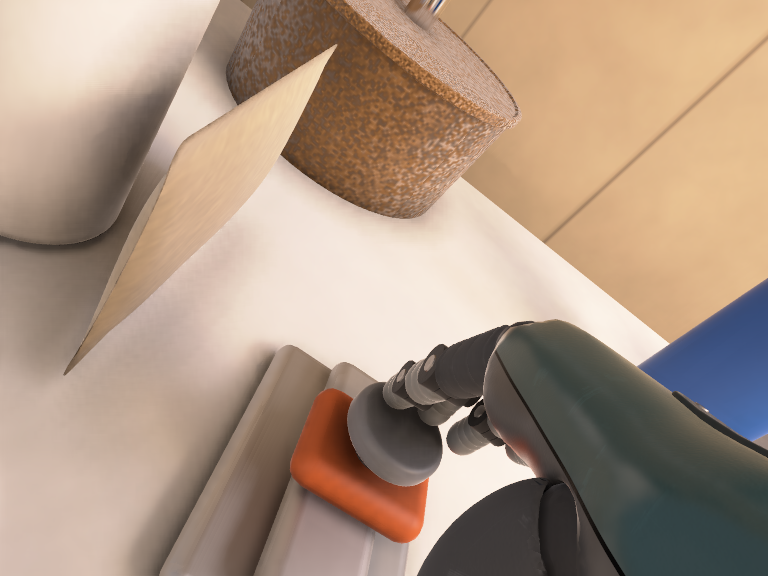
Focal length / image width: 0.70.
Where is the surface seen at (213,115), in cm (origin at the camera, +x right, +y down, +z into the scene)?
(-13.6, -13.8, 43.3)

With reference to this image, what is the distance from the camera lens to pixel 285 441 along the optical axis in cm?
25.0

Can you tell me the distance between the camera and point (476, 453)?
0.355 m

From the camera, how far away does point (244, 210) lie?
0.375 meters

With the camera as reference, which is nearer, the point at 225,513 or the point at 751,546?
the point at 751,546

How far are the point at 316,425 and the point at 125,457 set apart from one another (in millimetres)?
77

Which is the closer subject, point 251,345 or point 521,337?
point 521,337

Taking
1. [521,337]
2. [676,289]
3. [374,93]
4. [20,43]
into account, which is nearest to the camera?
[521,337]

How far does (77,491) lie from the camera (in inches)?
7.85

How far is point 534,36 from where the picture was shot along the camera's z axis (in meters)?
0.717

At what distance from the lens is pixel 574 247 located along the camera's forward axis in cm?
86.5

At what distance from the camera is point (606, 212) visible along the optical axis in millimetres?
826

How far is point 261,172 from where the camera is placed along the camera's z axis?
259 millimetres

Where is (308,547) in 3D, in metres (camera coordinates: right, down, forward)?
(-0.029, 0.098, 0.204)

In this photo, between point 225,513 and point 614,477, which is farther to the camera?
point 225,513

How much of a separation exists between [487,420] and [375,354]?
0.516 ft

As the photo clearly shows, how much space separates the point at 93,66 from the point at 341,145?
25.2 centimetres

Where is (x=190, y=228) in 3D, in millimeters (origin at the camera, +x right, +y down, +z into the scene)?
(-73, -22, 203)

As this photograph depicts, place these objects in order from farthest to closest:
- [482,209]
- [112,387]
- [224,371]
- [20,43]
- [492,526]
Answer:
[482,209] > [224,371] > [112,387] > [20,43] > [492,526]

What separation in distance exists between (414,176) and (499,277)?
162 millimetres

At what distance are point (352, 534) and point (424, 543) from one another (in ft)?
0.252

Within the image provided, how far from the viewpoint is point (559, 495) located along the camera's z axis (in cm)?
9.3

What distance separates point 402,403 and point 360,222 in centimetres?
27.5
